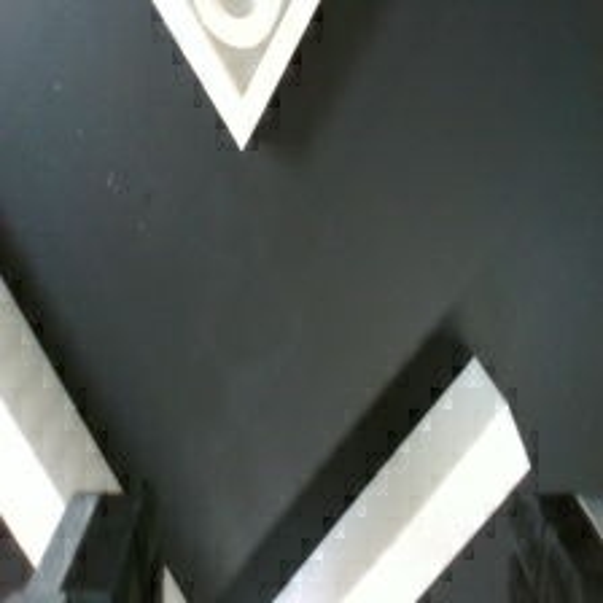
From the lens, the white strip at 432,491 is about 17.0 cm away.
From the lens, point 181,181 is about 17.3 cm away.
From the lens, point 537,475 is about 20.5 cm away.
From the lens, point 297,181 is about 17.6 cm away.
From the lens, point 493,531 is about 21.0 cm away.
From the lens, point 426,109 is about 17.5 cm away.
